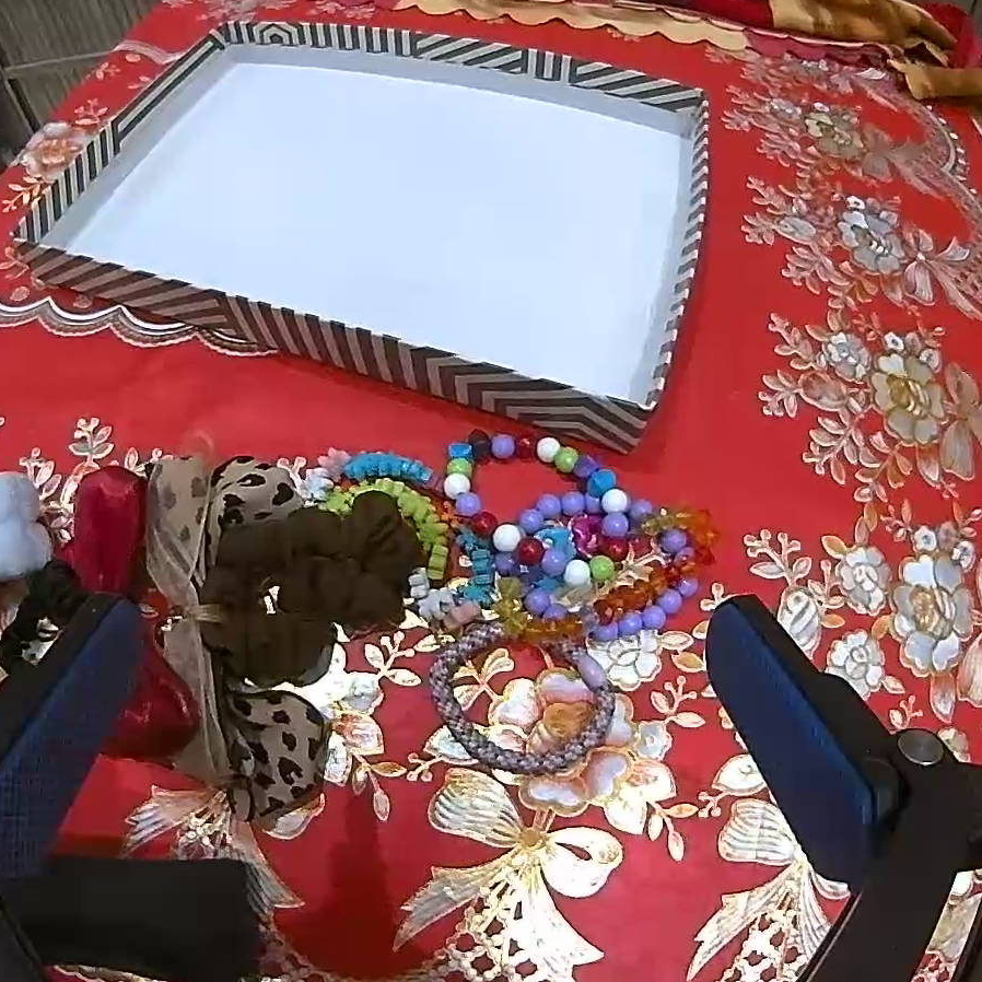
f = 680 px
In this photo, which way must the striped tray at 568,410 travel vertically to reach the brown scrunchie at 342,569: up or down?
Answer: Down
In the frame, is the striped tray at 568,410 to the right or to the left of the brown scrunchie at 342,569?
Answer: Right
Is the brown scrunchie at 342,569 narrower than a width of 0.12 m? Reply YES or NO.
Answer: YES
